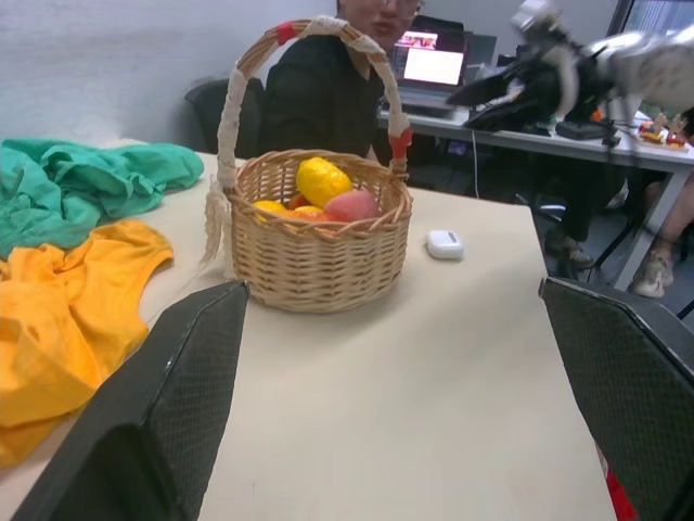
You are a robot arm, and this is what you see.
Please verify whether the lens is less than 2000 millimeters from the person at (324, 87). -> yep
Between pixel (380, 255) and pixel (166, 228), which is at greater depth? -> pixel (166, 228)
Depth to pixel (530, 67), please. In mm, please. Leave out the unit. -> 408
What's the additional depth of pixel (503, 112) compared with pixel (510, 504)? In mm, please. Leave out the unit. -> 148
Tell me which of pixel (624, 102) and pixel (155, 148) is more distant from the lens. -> pixel (155, 148)
